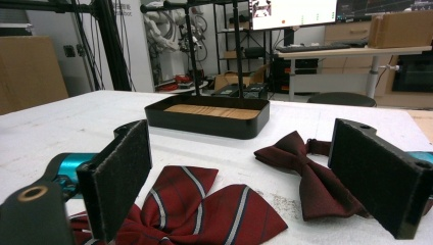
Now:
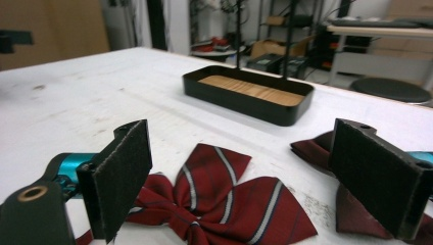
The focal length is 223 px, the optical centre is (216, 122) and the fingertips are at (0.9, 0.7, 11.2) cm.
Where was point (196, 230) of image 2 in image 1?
[166, 244]
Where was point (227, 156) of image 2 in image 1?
[194, 173]
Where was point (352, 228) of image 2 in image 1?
[316, 212]
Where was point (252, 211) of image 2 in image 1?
[223, 218]
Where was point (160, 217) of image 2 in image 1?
[129, 241]
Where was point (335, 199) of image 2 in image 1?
[299, 193]
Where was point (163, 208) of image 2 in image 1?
[131, 230]
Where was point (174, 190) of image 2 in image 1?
[142, 213]
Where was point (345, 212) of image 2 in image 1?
[308, 199]
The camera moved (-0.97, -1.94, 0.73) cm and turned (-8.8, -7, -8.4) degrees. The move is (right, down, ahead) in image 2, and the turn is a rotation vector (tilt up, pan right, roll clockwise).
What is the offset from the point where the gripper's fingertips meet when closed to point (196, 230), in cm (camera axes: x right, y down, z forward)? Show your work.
Match in image 1: (166, 244)
Lens distortion: small
With the camera's turn undone = (166, 244) rotated by (8.8, 7, 8.4) degrees = (183, 195)
Parallax in y = 195 - 230 = -35 px
Pixels from centre = 195 - 122 = 73 px
Depth = (focal length * move down - pixels from centre * move ahead) / parallax = (223 * (-1.94) - 73 * 0.73) / (-35) = (-432.62 - 53.29) / (-35) = -485.91 / (-35) = 13.9 cm
Right of the camera = (x - centre x) * depth / focal length = (196 - 216) * 13.9 / 223 = -1.2 cm
Down from the camera = (y - centre y) * depth / focal length = (230 - 122) * 13.9 / 223 = 6.7 cm
From the fingertips = (right, down, depth) - fingertips = (-1.2, 6.7, 13.9) - (0.9, 0.7, 11.2) = (-2.1, 6.0, 2.7) cm
Between the fingers? no
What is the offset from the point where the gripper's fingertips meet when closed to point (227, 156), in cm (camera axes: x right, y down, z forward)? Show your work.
Match in image 1: (194, 173)
Lens distortion: small
With the camera's turn undone = (194, 173) rotated by (8.8, 7, 8.4) degrees = (217, 136)
Parallax in y = 136 - 156 = -20 px
Pixels from centre = 136 - 122 = 14 px
Depth = (focal length * move down - pixels from centre * move ahead) / parallax = (223 * (-1.94) - 14 * 0.73) / (-20) = (-432.62 - 10.22) / (-20) = -442.84 / (-20) = 22.1 cm
Right of the camera = (x - centre x) * depth / focal length = (227 - 216) * 22.1 / 223 = 1.1 cm
Down from the camera = (y - centre y) * depth / focal length = (156 - 122) * 22.1 / 223 = 3.4 cm
From the fingertips = (right, down, depth) - fingertips = (1.1, 3.4, 22.1) - (0.9, 0.7, 11.2) = (0.2, 2.7, 10.9) cm
Between the fingers? no
